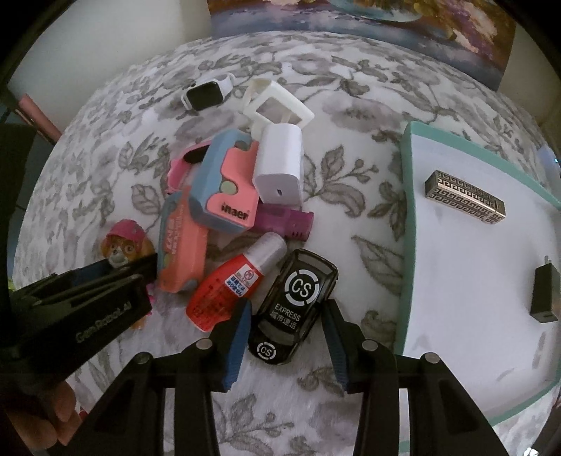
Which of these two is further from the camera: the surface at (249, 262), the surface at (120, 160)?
the surface at (120, 160)
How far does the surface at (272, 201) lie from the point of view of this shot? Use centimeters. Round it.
~14cm
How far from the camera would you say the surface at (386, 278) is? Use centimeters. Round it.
~13cm
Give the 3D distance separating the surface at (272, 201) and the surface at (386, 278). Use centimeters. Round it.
~9cm
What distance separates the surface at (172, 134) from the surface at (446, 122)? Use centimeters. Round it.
~30cm
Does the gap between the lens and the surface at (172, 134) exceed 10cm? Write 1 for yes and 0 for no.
1
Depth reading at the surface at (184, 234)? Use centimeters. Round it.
~12cm
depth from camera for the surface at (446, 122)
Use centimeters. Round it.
~15cm
